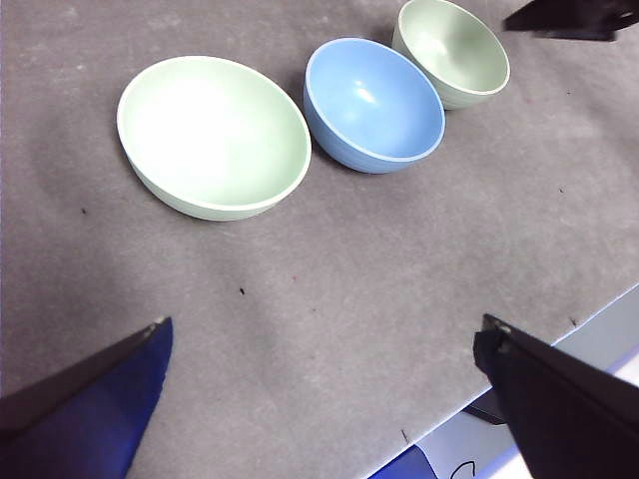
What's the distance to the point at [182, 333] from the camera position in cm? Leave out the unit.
31.1
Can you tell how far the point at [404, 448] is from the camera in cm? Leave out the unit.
32.1
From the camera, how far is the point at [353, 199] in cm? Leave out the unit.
41.8
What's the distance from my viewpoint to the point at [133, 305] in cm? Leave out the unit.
30.7
